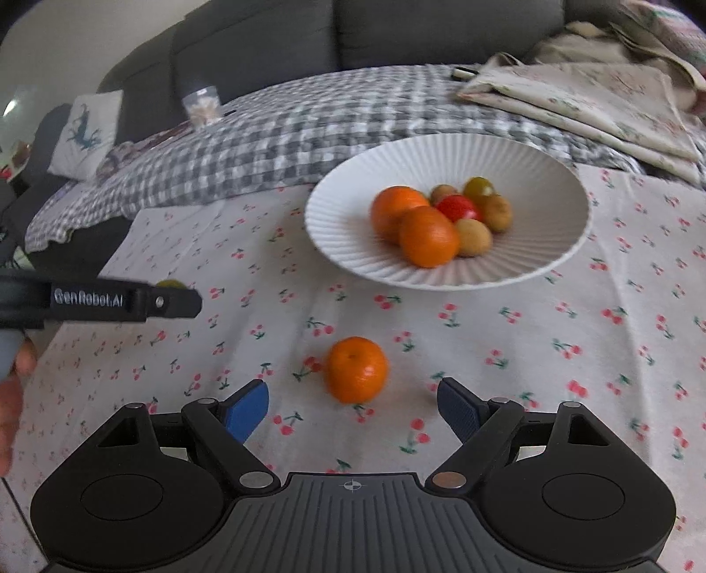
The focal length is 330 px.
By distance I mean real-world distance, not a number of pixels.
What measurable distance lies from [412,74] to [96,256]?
2.233ft

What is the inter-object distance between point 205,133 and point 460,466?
56.6 centimetres

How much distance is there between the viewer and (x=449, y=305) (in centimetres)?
20.5

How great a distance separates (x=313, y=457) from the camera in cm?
15.8

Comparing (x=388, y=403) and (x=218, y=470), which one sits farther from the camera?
(x=388, y=403)

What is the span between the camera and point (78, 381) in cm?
23.7

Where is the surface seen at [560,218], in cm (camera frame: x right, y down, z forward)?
(14.2, -6.0, 18.9)

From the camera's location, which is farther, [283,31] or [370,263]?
[283,31]

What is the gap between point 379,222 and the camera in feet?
0.707

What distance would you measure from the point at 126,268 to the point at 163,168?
0.179m

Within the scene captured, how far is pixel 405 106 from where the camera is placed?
0.334m

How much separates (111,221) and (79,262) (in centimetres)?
10.0

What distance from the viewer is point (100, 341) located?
0.884 feet

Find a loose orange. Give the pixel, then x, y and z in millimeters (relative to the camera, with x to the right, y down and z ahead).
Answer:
(356, 369), at (1, 32, 161)

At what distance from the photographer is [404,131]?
313 millimetres

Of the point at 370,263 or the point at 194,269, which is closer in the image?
the point at 370,263

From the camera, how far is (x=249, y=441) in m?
0.170

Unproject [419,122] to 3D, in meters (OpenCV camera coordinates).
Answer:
(0.070, -0.196, 0.311)
